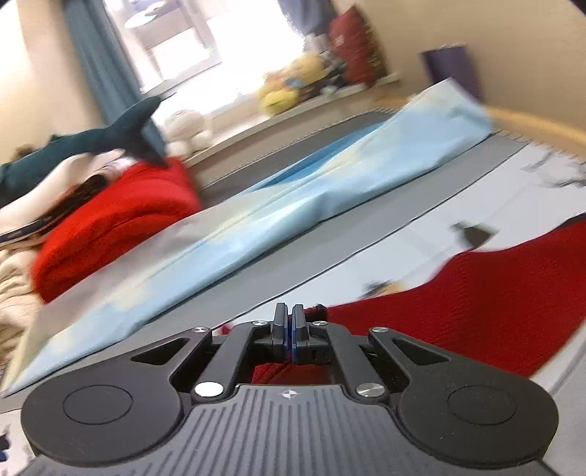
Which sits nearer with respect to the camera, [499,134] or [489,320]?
[489,320]

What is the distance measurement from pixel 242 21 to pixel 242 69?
384mm

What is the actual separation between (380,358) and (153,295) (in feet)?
1.841

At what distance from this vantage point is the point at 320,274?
0.400 metres

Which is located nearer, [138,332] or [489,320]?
[489,320]

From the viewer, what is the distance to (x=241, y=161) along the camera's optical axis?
3.548ft

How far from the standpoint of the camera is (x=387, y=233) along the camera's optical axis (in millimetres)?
404

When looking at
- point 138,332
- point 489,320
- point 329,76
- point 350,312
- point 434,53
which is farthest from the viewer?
point 329,76

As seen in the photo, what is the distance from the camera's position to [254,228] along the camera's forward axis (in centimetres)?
53.3

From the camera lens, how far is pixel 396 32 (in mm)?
904

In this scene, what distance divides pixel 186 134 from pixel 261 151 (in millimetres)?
335

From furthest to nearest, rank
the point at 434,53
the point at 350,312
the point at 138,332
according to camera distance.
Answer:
1. the point at 434,53
2. the point at 138,332
3. the point at 350,312

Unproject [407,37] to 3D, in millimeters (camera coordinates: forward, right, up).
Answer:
(916, 533, 973)

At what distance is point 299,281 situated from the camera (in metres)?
0.406

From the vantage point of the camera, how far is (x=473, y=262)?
0.259m

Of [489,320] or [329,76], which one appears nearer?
[489,320]

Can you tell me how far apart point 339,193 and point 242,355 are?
0.451m

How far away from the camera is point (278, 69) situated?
1084 millimetres

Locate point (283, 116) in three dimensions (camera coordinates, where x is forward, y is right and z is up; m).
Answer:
(1.029, -0.039, 0.532)

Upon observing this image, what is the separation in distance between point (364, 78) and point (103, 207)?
111.0 centimetres

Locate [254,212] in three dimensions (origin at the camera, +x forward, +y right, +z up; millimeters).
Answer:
(587, -83, 74)

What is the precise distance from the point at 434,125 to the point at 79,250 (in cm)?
92.8

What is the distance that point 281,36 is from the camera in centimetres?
151.3
